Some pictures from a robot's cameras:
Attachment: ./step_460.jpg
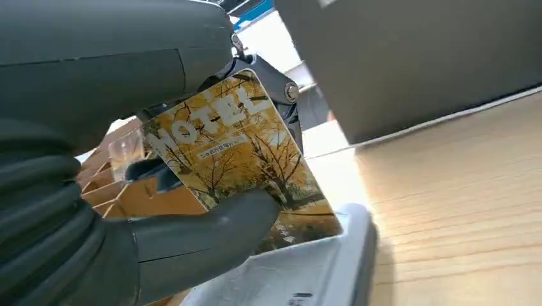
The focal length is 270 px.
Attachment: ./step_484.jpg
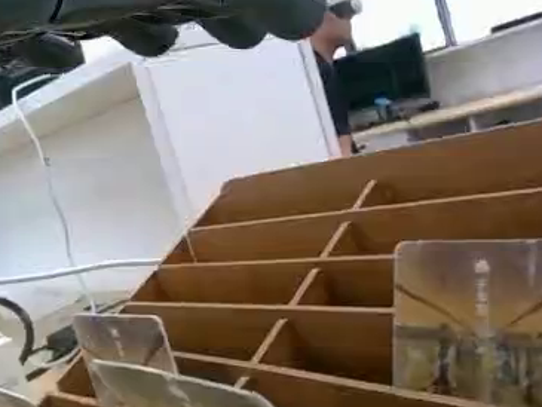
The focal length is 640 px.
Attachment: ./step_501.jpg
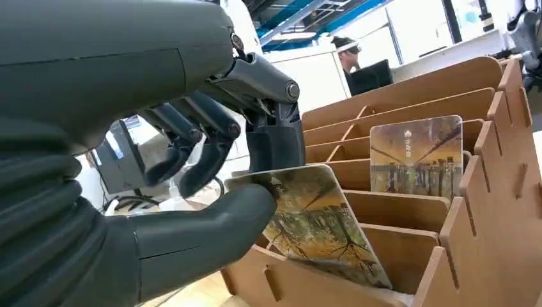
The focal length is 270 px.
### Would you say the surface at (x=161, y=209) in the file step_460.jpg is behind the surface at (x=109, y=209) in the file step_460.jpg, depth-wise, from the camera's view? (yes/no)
yes

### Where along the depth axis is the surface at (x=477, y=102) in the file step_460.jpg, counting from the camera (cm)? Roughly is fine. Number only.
25

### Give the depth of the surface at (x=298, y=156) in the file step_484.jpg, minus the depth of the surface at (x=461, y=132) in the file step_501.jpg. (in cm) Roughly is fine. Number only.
46

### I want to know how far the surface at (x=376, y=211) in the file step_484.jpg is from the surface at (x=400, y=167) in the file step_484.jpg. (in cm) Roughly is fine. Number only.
3

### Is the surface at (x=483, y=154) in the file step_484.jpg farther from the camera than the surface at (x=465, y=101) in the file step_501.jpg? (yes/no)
yes

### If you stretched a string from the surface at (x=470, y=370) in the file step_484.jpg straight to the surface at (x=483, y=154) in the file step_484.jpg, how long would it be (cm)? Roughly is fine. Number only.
9

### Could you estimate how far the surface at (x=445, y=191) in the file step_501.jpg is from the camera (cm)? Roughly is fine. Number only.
14

